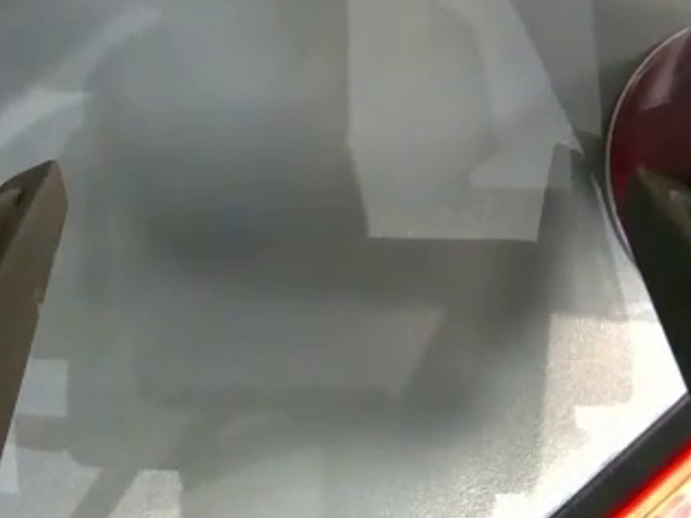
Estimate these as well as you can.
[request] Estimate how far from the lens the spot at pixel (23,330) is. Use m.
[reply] 0.104 metres.
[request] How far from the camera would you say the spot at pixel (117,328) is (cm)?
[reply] Looks like 14.2 centimetres.
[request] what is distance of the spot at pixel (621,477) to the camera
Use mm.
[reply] Depth: 140 millimetres.
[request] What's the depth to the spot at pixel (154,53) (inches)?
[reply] Estimated at 5.8 inches.
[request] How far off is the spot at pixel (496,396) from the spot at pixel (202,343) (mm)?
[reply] The distance is about 58 millimetres.
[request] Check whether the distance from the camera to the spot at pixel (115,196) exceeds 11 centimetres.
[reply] Yep
